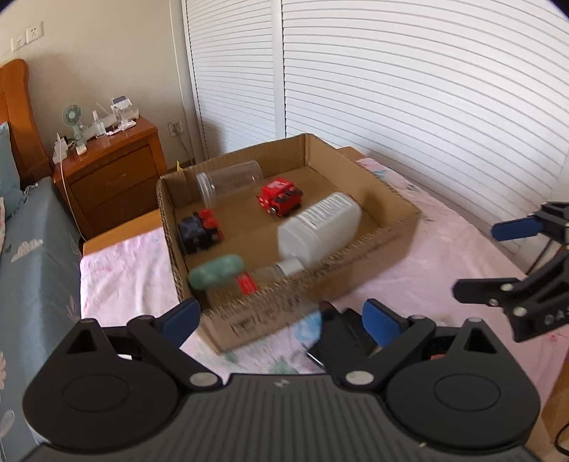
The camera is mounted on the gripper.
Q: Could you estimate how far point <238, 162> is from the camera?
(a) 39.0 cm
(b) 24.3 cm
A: (a)
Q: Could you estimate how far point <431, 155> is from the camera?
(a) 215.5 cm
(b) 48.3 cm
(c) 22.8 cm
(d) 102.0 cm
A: (b)
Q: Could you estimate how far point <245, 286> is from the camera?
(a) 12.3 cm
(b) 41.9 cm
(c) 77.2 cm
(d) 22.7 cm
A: (d)
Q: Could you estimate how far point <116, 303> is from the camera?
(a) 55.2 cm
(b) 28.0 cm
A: (b)
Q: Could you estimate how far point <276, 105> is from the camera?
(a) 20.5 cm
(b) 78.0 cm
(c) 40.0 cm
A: (b)
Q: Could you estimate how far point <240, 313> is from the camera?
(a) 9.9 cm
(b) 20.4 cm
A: (b)
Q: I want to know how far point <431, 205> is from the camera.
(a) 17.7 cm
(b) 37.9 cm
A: (b)
